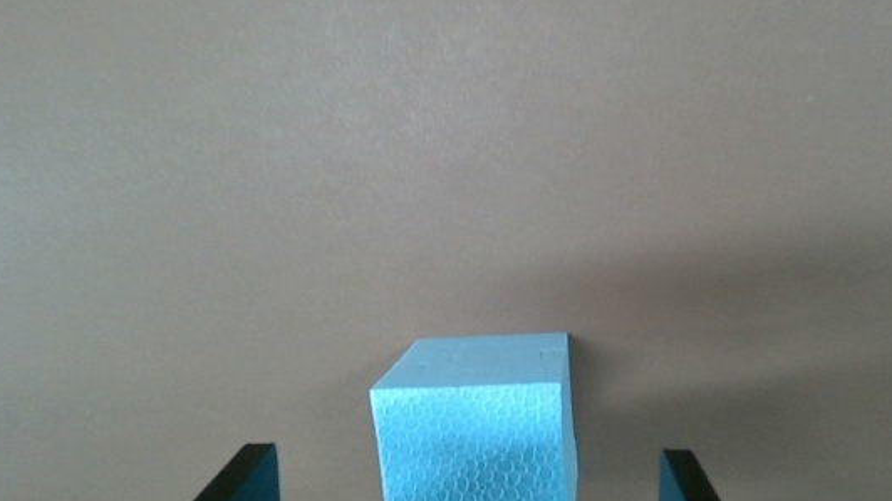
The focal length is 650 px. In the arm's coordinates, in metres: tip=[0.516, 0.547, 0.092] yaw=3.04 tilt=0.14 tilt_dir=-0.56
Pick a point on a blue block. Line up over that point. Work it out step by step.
Blue block: at (480, 473)
Where the gripper would land: (493, 419)
Gap right in the image ≈ -0.004 m
Gap up in the image ≈ -0.017 m
Image right, in the arm's axes = (cos(yaw), sin(yaw)) = (cos(3.04), sin(3.04)) = (-0.995, 0.101)
Image up, in the arm's axes = (-sin(yaw), cos(yaw)) = (-0.101, -0.995)
Move = gap right · image right + gap up · image up = -0.004 · (-0.995, 0.101) + (-0.017) · (-0.101, -0.995) = (0.006, 0.017) m
Target = tip + move = (0.516, 0.547) + (0.006, 0.017) = (0.522, 0.564) m
Distance to move = √(0.006² + 0.017²) = 0.018 m
Already lined up (within 0.02 m)? 0.018 < 0.02, so yes
